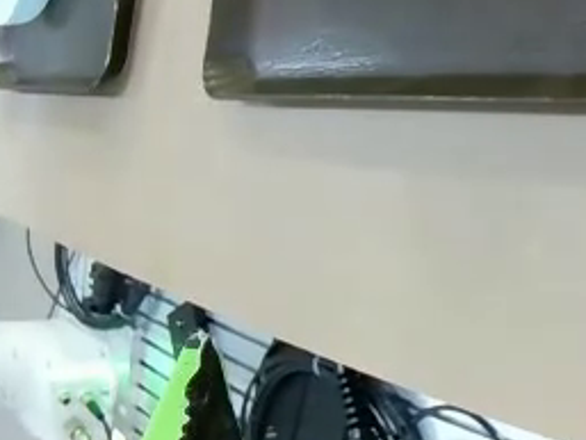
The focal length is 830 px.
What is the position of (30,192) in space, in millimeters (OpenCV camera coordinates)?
(-314, -27, 957)

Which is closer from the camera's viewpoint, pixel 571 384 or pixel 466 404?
pixel 571 384

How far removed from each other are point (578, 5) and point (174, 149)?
0.388 metres

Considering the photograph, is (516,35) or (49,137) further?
(49,137)

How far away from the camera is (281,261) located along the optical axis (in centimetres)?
55.8

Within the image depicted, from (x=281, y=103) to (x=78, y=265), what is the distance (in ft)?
2.067

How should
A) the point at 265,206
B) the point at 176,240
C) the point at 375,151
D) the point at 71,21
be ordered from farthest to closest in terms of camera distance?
the point at 71,21 > the point at 176,240 > the point at 265,206 > the point at 375,151

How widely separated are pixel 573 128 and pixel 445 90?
0.084m

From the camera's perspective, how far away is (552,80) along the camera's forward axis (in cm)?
38.2

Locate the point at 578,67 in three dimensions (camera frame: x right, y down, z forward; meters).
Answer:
(0.136, -0.073, 0.374)

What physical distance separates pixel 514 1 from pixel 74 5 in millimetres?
600

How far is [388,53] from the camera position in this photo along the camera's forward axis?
478mm

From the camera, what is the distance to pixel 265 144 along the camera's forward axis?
0.577m

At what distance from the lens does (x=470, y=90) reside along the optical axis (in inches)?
16.73

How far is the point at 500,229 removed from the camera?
16.22 inches

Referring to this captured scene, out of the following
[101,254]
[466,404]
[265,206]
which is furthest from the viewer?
[101,254]

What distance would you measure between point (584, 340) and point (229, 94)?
30.9cm

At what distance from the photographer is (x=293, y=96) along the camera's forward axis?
1.709 feet

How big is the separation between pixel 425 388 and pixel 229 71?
276mm

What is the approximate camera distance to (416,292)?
45.9 cm

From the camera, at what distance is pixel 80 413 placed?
3.352 feet

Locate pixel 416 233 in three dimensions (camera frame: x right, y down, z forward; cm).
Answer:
(6.9, 0.8, 46.1)

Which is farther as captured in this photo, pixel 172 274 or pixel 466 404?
pixel 172 274
